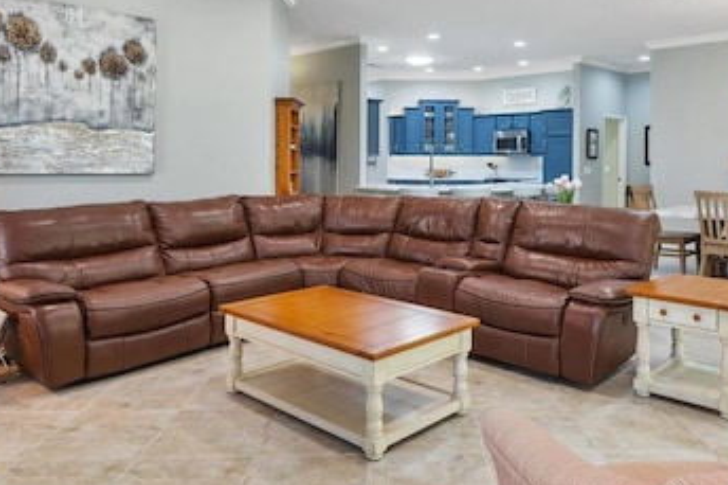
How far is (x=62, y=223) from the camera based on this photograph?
4.04 meters

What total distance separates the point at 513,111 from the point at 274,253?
23.0ft

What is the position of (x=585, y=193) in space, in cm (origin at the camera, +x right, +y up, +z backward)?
(362, 81, -1007)

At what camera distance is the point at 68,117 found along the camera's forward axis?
439cm

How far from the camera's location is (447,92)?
449 inches

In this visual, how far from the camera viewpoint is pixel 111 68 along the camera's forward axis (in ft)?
14.9

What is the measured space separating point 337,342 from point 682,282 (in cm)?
194

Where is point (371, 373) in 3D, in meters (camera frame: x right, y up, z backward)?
(0.04, -0.53, -2.72)

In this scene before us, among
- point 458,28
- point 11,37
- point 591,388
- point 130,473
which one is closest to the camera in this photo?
point 130,473

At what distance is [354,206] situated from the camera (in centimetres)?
533

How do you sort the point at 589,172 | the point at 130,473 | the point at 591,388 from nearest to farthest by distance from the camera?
the point at 130,473 < the point at 591,388 < the point at 589,172

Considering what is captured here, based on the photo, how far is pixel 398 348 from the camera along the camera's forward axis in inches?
109

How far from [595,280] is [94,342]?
280 cm

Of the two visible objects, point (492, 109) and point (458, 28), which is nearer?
point (458, 28)

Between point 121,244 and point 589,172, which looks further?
point 589,172

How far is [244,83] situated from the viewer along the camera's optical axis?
5357 millimetres

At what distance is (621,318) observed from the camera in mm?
3472

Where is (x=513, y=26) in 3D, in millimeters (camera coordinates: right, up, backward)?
(1797, 2594, -7250)

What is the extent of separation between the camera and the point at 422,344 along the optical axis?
2862 mm

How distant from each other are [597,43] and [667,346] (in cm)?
543

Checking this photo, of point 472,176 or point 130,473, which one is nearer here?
point 130,473

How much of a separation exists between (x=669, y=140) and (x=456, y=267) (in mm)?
5227

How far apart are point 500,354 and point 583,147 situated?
679 centimetres
